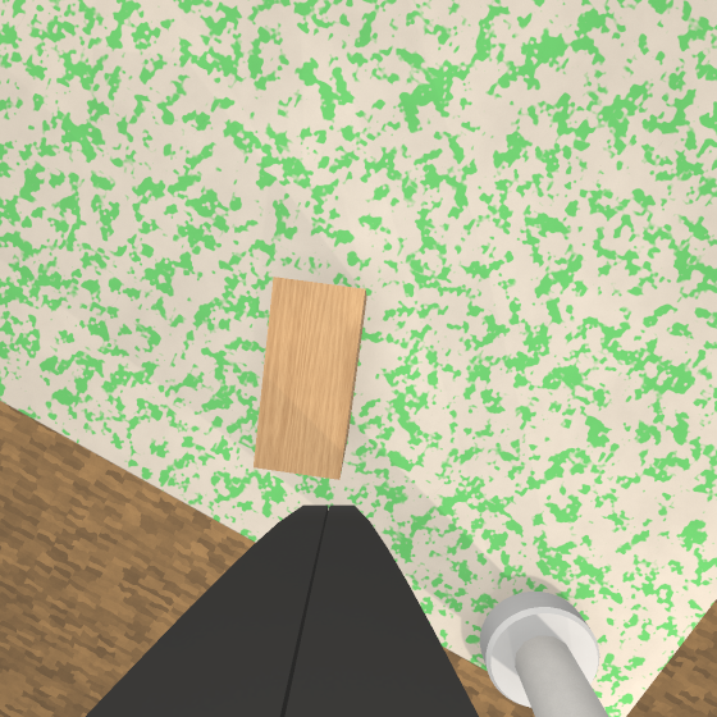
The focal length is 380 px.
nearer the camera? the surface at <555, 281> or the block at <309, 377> It looks like the block at <309, 377> is nearer.
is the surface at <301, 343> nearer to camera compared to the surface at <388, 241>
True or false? true
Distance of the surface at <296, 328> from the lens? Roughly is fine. Its depth is about 215 millimetres.
